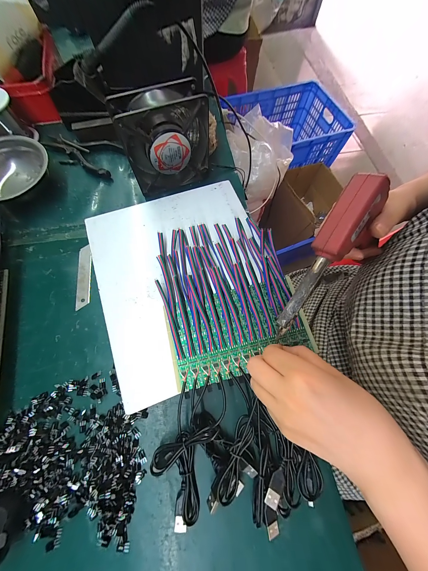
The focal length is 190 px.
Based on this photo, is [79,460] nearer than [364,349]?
No

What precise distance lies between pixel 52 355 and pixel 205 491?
240 mm

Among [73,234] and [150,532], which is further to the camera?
[73,234]

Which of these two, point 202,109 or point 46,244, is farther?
point 46,244

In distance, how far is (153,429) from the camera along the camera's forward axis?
228 millimetres

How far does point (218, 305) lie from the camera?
0.790ft

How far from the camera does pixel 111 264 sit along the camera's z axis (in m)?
0.255

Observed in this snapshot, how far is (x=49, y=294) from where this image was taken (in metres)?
0.271

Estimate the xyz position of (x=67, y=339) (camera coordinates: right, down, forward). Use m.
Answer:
(-0.192, 0.071, 0.256)

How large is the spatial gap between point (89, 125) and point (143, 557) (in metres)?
0.583

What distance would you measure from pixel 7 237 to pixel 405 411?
0.517 metres

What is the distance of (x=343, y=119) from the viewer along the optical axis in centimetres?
100.6

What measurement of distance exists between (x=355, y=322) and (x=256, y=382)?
0.402ft

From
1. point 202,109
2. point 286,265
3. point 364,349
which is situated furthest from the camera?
point 286,265

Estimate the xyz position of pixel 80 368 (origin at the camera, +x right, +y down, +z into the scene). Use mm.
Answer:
(-168, 104, 244)

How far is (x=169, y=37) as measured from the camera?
32.2 centimetres

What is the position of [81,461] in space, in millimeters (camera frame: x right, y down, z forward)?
(-144, 191, 212)

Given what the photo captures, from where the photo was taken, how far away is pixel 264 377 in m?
0.174

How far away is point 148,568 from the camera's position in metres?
0.190

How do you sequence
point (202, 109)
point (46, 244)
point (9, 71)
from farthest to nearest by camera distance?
point (9, 71), point (46, 244), point (202, 109)

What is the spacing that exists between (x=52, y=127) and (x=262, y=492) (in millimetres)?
642

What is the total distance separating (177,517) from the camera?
7.83 inches

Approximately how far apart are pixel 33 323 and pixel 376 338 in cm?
40.3
